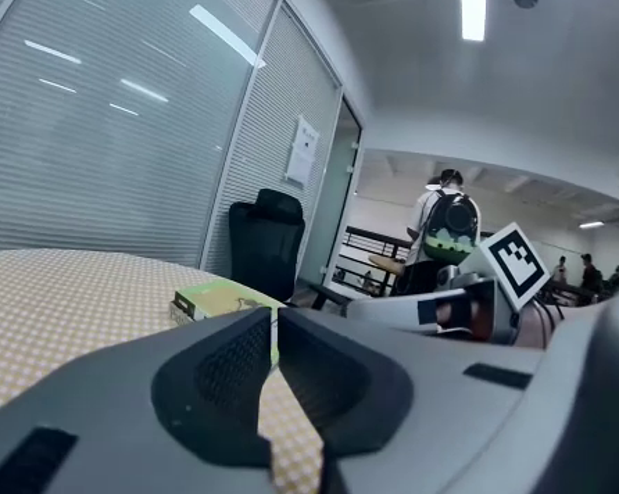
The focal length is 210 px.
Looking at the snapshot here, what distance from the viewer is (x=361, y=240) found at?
3.18m

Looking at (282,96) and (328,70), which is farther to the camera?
(328,70)

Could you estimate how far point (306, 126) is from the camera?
4.628ft

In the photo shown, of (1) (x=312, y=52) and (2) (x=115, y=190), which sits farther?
(1) (x=312, y=52)

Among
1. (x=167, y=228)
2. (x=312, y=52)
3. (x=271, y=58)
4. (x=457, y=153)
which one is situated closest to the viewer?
(x=167, y=228)

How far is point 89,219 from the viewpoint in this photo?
48.8 centimetres

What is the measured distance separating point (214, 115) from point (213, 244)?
0.66 meters

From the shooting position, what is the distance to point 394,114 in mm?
2416

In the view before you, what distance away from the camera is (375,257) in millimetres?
2366

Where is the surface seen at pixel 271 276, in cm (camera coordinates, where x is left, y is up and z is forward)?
(21.9, -17.9, 123.0)

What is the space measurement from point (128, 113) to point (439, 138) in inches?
117.52

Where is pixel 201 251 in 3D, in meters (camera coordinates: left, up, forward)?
(0.542, -0.039, 0.986)

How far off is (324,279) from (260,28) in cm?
267.2

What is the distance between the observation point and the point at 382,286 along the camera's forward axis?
108.05 inches

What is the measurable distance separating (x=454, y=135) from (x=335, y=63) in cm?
169.9

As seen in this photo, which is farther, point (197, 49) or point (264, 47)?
point (264, 47)

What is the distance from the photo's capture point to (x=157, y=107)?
21.68 inches

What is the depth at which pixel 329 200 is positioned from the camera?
2.45 metres

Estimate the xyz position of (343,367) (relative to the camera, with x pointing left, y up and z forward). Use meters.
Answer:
(-0.013, -0.044, 0.076)

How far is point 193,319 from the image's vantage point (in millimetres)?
370

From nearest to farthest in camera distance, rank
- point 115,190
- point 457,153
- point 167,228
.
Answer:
point 115,190, point 167,228, point 457,153

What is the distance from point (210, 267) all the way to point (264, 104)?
98.5 centimetres

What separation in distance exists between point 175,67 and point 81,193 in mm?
619
